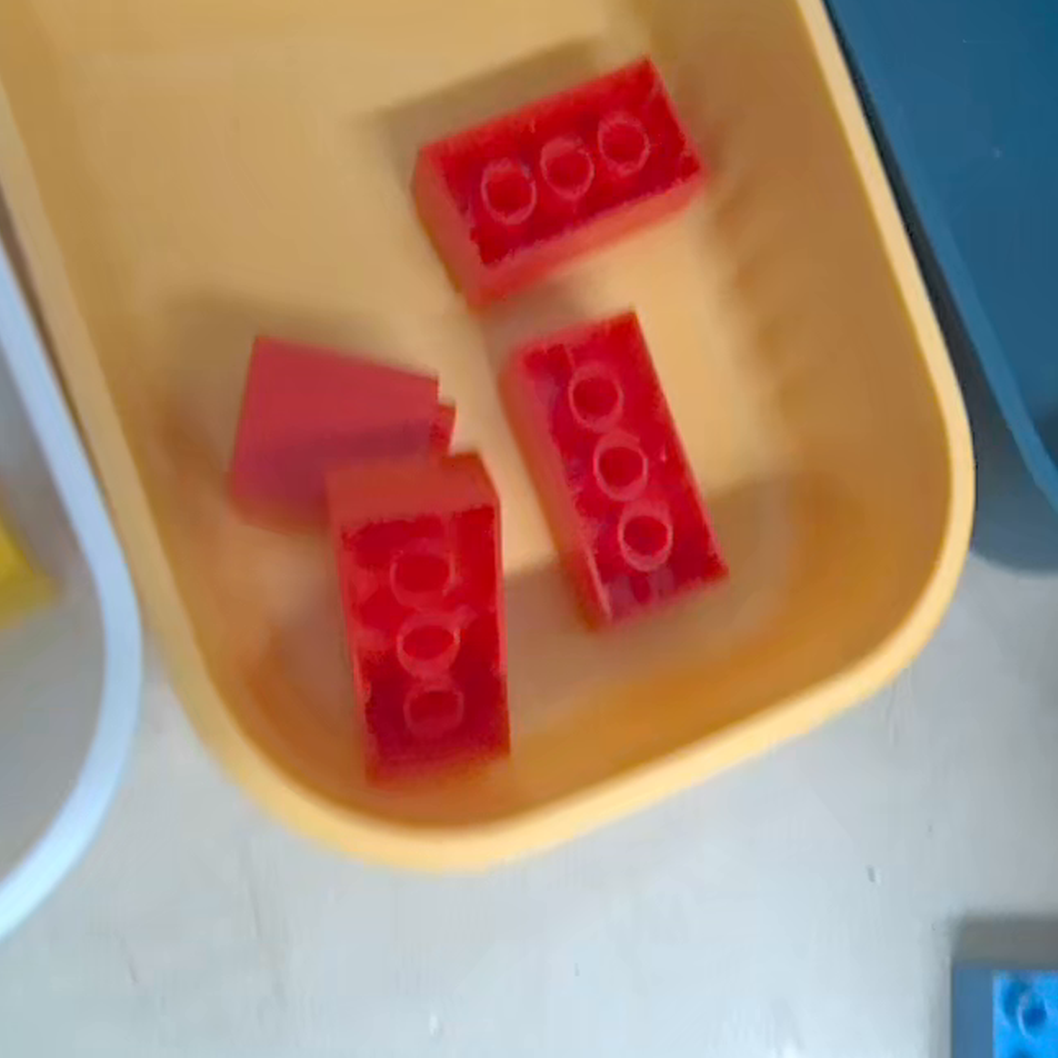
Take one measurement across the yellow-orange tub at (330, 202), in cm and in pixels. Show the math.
True span ≈ 16.4 cm
Opposite edges: (39, 308), (824, 23)
Span in pixels = √((824 - 39)² + (308 - 23)²) = 835 px
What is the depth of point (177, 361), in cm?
24.3
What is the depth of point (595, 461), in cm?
24.8
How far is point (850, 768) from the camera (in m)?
0.282
